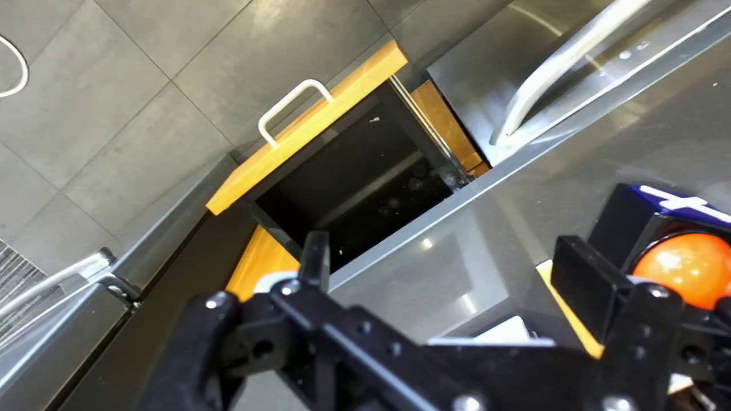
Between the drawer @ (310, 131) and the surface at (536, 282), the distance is 12.5in.
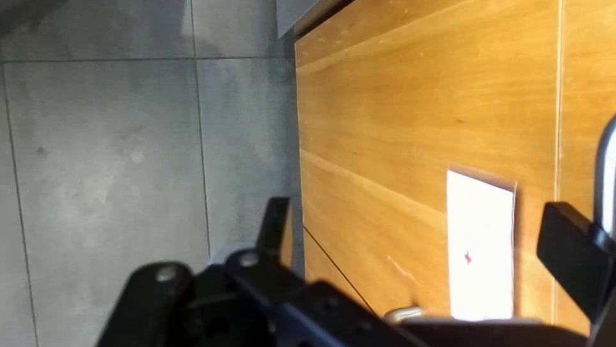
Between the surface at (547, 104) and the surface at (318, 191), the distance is 17.4in.
